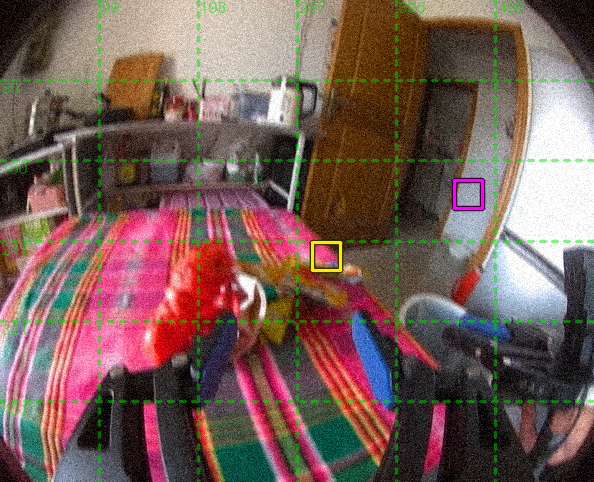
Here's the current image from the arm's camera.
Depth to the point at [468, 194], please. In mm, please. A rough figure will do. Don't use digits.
one thousand eight hundred twenty-five millimetres
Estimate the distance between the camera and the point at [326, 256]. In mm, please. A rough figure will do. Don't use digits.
three hundred ninety millimetres
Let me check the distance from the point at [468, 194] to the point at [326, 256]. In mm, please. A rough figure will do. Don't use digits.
two thousand three hundred eighty-one millimetres
